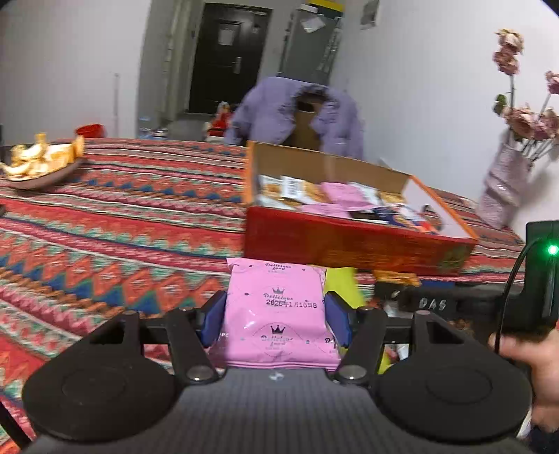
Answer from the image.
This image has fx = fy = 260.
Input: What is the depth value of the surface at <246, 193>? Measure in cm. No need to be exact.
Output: About 26 cm.
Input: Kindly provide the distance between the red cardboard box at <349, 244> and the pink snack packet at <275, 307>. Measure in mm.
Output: Roughly 156 mm in a straight line.
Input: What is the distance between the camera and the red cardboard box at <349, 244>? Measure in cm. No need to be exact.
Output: 27 cm from the camera.
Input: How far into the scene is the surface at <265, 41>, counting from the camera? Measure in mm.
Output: 3592 mm or so.
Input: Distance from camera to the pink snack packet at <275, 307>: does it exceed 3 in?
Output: Yes.
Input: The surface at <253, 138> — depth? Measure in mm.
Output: 1169 mm, roughly.
